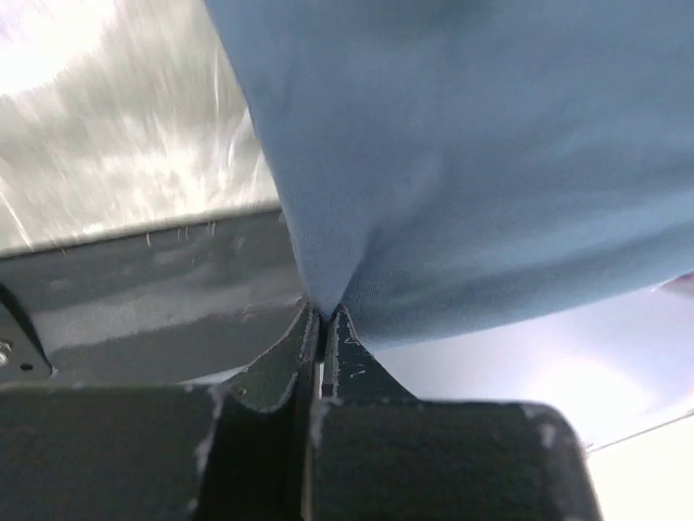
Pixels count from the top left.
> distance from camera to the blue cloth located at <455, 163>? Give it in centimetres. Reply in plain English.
Its depth is about 20.8 centimetres.
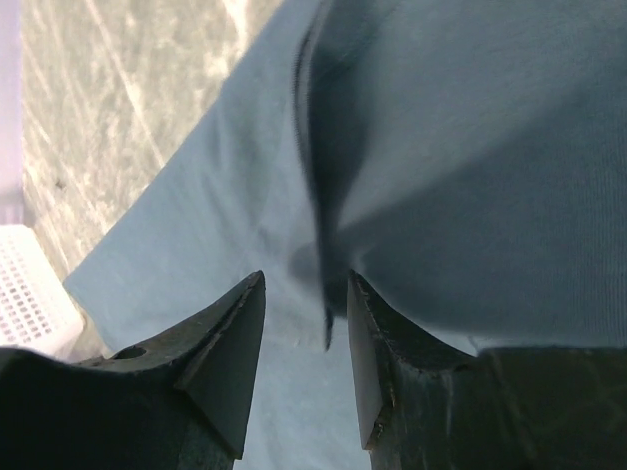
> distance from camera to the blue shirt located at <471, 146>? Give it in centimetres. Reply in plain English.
Its depth is about 11.8 centimetres.
